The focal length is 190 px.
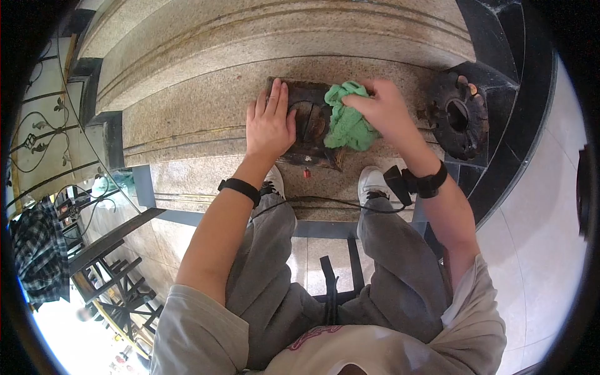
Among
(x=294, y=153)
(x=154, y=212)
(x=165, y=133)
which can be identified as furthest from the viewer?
(x=154, y=212)

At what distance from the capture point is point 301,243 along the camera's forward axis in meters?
0.973

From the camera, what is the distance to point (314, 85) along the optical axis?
1.194 ft

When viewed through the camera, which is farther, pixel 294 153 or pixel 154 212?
pixel 154 212

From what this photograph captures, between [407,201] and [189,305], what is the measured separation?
0.358 metres

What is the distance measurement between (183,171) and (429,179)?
87.1 cm

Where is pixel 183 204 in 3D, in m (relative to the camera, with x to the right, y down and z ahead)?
(-0.551, 0.050, 0.782)

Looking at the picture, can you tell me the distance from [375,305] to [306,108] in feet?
1.322

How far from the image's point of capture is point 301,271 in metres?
1.020

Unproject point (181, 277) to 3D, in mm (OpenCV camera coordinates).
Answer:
(-158, 111, 201)

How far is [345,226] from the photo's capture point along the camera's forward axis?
894 millimetres

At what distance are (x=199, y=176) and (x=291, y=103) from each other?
0.548 meters

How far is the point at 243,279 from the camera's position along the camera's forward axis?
0.262 meters

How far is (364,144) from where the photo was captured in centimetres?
30.9

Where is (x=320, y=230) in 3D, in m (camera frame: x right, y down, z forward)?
(0.097, 0.178, 0.926)

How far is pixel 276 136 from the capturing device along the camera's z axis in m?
0.343

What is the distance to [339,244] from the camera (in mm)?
938

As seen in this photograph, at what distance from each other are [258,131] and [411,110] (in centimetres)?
38.7

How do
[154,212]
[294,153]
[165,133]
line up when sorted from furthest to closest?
1. [154,212]
2. [165,133]
3. [294,153]

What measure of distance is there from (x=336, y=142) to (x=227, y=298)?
11.42 inches

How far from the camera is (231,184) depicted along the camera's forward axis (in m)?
0.323
